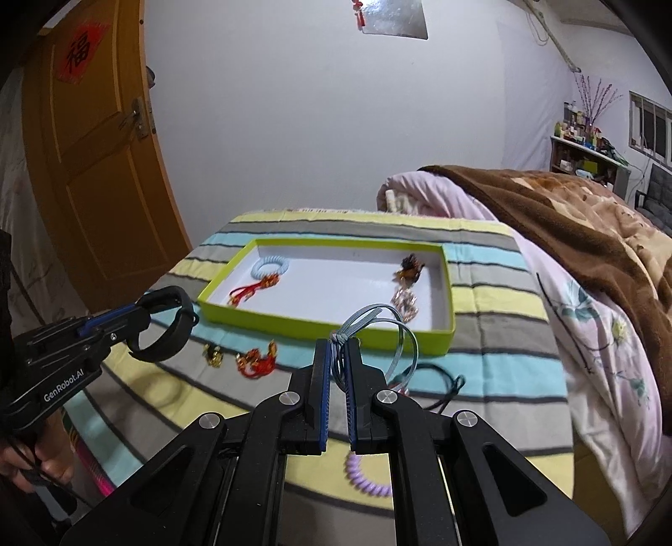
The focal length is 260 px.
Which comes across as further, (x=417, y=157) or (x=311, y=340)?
(x=417, y=157)

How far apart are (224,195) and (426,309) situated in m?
1.311

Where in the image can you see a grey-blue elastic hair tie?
(378, 324)

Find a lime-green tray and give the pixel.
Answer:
[328, 330]

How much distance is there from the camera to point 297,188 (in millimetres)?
1328

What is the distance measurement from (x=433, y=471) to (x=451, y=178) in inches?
29.03

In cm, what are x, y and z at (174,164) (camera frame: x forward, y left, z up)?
(108.8, 85.2, 62.7)

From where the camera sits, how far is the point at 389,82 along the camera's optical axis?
3.436 ft

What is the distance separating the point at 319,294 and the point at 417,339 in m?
0.138

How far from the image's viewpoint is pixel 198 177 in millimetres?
1168

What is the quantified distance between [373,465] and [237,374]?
15.2 centimetres

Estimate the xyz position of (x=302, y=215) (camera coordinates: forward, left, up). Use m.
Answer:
(0.521, 0.065, 0.138)

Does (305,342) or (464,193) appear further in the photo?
(464,193)

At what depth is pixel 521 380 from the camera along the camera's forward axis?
0.178 m

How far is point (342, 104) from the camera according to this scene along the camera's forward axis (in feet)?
3.605

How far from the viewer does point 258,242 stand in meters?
0.389

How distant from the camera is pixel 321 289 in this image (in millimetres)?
320

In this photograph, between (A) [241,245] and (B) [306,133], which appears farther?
(B) [306,133]

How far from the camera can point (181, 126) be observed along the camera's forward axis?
976 mm
